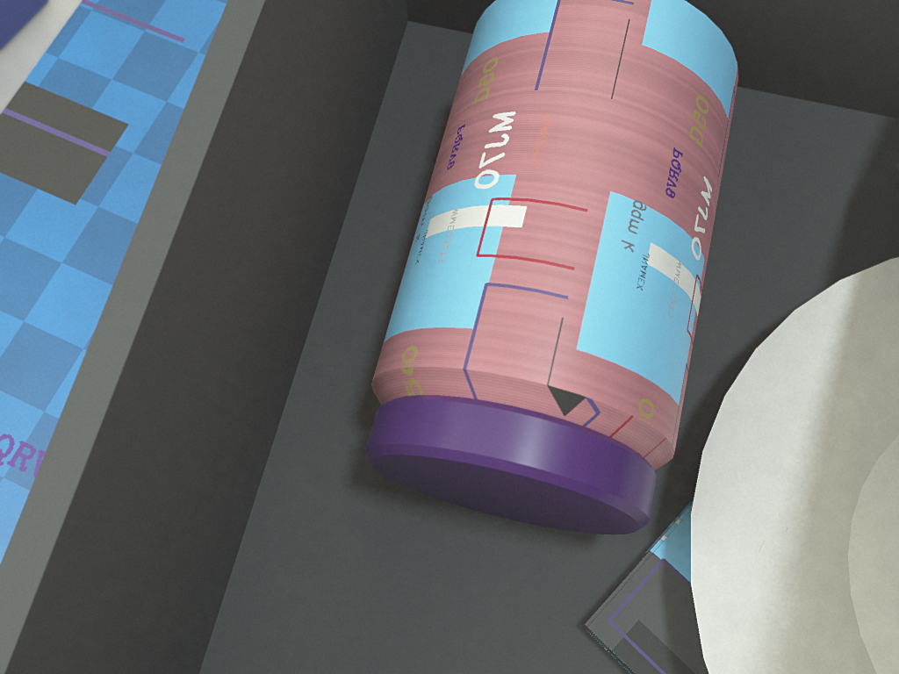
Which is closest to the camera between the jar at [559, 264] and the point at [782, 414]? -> the jar at [559, 264]
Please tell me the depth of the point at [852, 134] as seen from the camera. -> 309 mm
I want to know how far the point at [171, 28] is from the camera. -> 332 mm
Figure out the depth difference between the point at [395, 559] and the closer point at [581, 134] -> 46 mm
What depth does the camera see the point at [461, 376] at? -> 203 mm
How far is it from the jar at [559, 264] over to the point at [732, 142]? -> 135 mm
